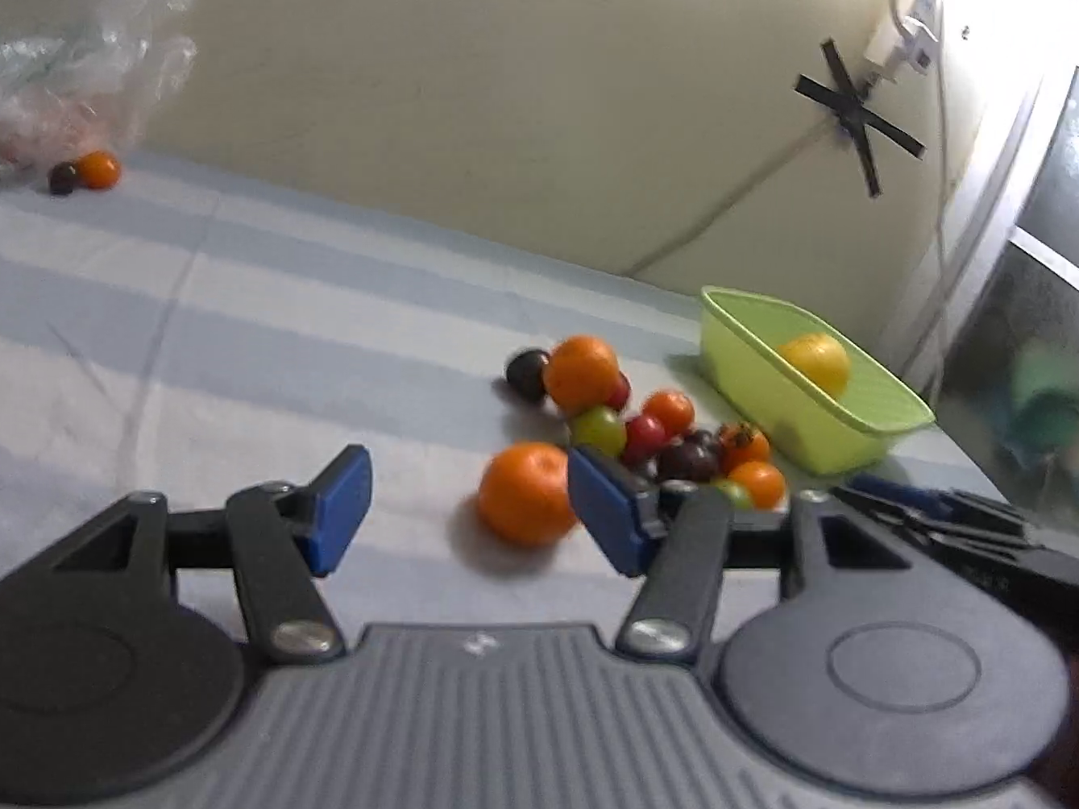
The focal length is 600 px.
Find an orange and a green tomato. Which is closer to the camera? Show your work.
Orange: at (520, 501), depth ≈ 20.5 cm
Green tomato: at (596, 428), depth ≈ 26.4 cm
Depths: 20.5 < 26.4
Closer to the camera: orange
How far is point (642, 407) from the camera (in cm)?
30.6
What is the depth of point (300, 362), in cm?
26.6
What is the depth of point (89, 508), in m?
0.16
